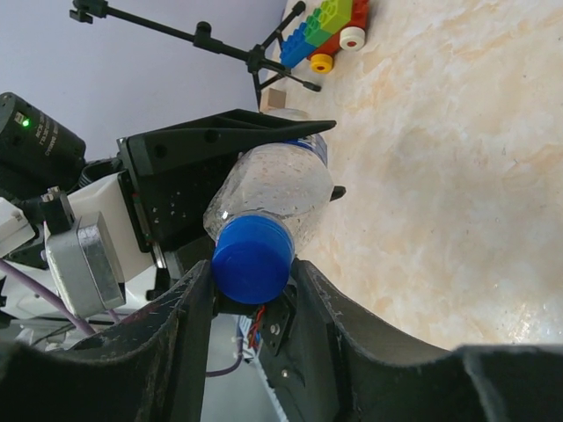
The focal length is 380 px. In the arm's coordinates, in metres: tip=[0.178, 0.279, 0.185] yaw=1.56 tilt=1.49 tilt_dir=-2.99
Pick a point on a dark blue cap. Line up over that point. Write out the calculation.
Dark blue cap: pixel (252, 257)
Spot straight below the gripper: (534, 315)
Error right in the image ≈ 0.009 m (as if seen from straight overhead; perspective puts the point's pixel left of the landing spot)
Error up in the image ≈ -0.001 m
Image right, in the arm's axes = (cos(yaw), sin(yaw)) = (cos(1.56), sin(1.56)) = (0.011, 1.000)
Image up, in the arm's axes = (-sin(yaw), cos(yaw)) = (-1.000, 0.011)
Move = error right · image right + error up · image up = 0.009 · (0.011, 1.000) + (-0.001) · (-1.000, 0.011) = (0.001, 0.009) m
Goal = tip + move = (0.178, 0.279) + (0.001, 0.009) = (0.179, 0.288) m
Length of the move = √(0.001² + 0.009²) = 0.009 m
Lined up already (within 0.02 m)? 0.009 < 0.02, so yes
